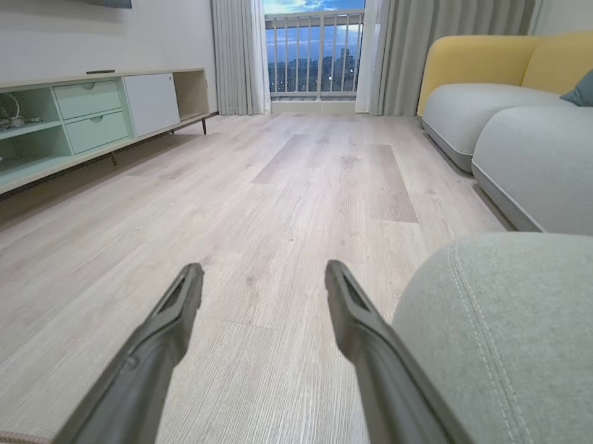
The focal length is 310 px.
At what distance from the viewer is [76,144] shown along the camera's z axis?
1.260 metres

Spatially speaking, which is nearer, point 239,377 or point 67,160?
point 239,377

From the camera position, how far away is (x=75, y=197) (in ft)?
4.317

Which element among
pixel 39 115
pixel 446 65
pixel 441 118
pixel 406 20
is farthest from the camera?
pixel 406 20

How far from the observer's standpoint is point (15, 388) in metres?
0.506

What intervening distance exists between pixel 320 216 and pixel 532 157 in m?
0.650

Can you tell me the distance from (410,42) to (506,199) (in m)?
2.494

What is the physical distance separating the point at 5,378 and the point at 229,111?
10.666 feet

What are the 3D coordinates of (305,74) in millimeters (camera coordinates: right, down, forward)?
(96, -1617, 3383)

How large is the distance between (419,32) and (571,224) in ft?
9.226

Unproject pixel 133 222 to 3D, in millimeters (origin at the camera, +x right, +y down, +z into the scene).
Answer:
(-611, 5, 1096)

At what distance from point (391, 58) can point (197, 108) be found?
1937 millimetres

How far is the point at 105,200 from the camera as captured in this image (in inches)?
50.78

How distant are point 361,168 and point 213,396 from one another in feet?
4.511

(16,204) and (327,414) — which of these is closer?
(327,414)

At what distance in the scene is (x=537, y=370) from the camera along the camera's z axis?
0.193 m

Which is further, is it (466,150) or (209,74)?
(209,74)

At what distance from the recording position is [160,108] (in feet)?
5.882

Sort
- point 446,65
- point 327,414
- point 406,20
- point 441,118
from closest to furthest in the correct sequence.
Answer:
point 327,414, point 441,118, point 446,65, point 406,20

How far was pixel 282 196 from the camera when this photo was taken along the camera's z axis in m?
1.323

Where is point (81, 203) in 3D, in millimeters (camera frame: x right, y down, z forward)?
(-947, -80, 1251)

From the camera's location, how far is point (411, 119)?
2910 mm

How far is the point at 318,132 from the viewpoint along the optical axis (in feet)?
8.272
